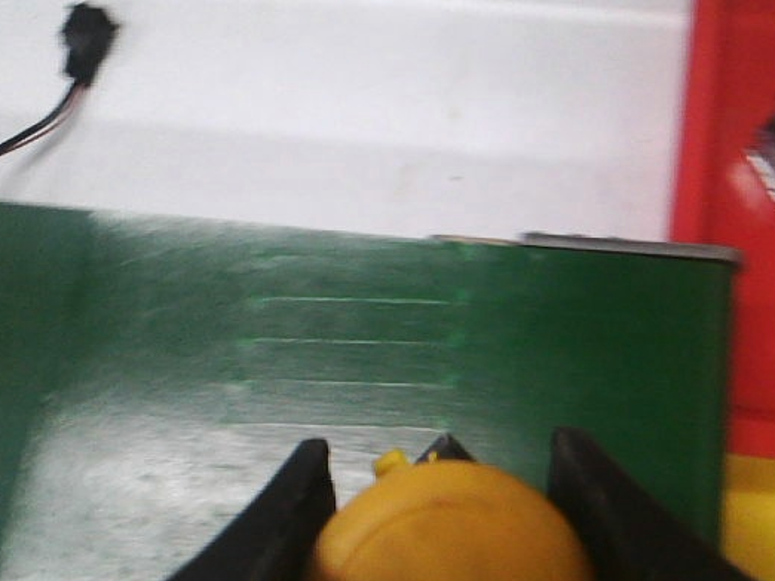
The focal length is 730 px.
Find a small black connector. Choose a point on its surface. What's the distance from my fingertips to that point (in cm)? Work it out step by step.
Where the fingertips would meet: pixel (454, 493), depth ≈ 11.7 cm
Small black connector: pixel (89, 30), depth ≈ 37.5 cm
Forward = object depth − fingertip depth = 37.5 − 11.7 = 25.8 cm
Right of the fingertips ≈ -17.9 cm
Down from the fingertips ≈ -16.5 cm
Straight-line distance = √(forward² + right² + down²) = √(25.8² + (-17.9)² + (-16.5)²) = 35.5 cm
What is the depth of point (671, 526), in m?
0.08
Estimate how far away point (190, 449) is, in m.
0.25
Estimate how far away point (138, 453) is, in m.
0.25
